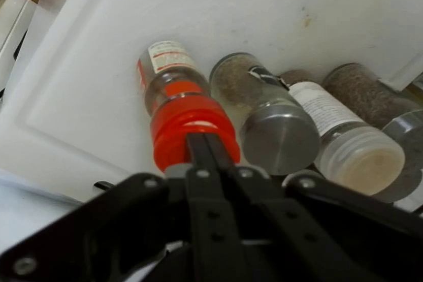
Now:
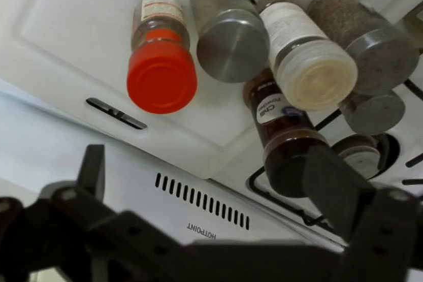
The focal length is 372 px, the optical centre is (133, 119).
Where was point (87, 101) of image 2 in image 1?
[95, 184]
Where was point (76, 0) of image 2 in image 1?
[89, 85]
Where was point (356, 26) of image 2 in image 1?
[385, 106]
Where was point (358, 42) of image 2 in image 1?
[393, 124]
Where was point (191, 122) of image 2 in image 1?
hidden
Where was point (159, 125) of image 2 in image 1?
hidden
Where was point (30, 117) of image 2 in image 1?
[29, 205]
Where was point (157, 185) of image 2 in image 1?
hidden
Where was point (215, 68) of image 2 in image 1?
[266, 163]
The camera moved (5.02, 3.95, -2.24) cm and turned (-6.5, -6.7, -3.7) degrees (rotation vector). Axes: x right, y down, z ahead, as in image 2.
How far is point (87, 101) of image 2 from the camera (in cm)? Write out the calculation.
Same point in image 1: (95, 184)
Lens distortion: small
With the camera's turn undone = (95, 184) rotated by (6.5, 6.7, 3.7) degrees = (136, 140)
Shift in x = 136 - 87 = 49 px
Pixels from centre = 136 - 133 = 3 px
Depth = (focal length × move right - pixels from centre × move ahead) / shift = (372 × 5.02 - 3 × (-2.24)) / 49 = (1867.44 - (-6.72)) / 49 = 1874.16 / 49 = 38.2 cm
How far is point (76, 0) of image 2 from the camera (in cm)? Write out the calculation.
Same point in image 1: (89, 85)
Lens distortion: small
With the camera's turn undone = (89, 85) rotated by (6.5, 6.7, 3.7) degrees = (136, 41)
Shift in x = 136 - 76 = 60 px
Pixels from centre = 136 - 133 = 3 px
Depth = (focal length × move right - pixels from centre × move ahead) / shift = (372 × 5.02 - 3 × (-2.24)) / 60 = (1867.44 - (-6.72)) / 60 = 1874.16 / 60 = 31.2 cm
